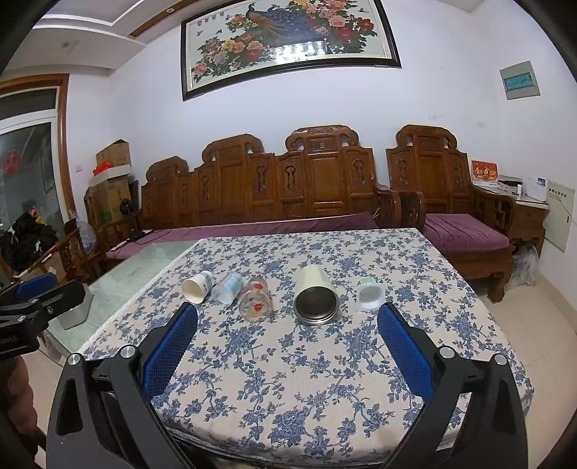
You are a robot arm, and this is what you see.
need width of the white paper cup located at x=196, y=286 To grasp the white paper cup located at x=196, y=286, the gripper must open about 6.7 centimetres.
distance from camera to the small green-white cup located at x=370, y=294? The distance from the camera to the small green-white cup located at x=370, y=294 is 43.5 centimetres.
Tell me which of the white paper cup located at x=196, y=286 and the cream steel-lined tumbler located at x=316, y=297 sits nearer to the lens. In the comparison between the white paper cup located at x=196, y=286 and the cream steel-lined tumbler located at x=316, y=297, the closer to the camera is the cream steel-lined tumbler.
